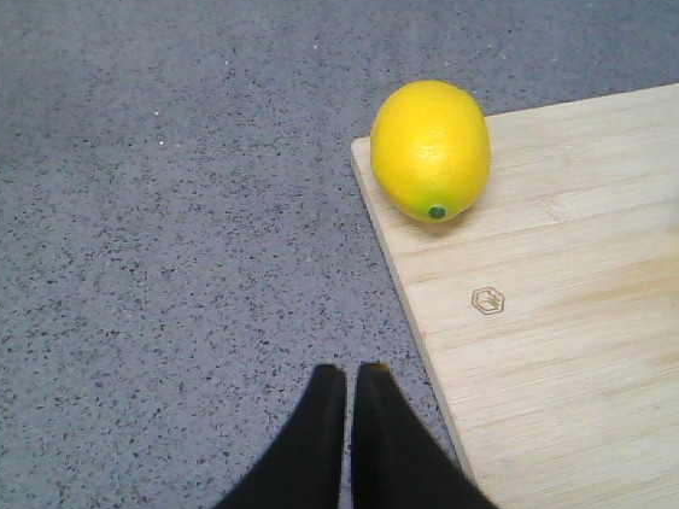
Query: Is pixel (552, 496) nearer to the point the photo was taken from than pixel (275, 493)?
A. Yes
B. No
Result: B
Query: Is pixel (483, 6) nearer to the point the photo was taken from than pixel (495, 200)?
A. No
B. Yes
Result: A
Query: Is pixel (265, 240) nearer to the point the photo was taken from than pixel (624, 58)?
A. Yes
B. No
Result: A
Query: How far from the camera would you say pixel (204, 63) is?
A. 85 cm
B. 155 cm
C. 47 cm
D. 26 cm
Result: C
Query: Kindly provide the distance between pixel (495, 200) and pixel (275, 493).
A. 20 cm
B. 30 cm
C. 14 cm
Result: B
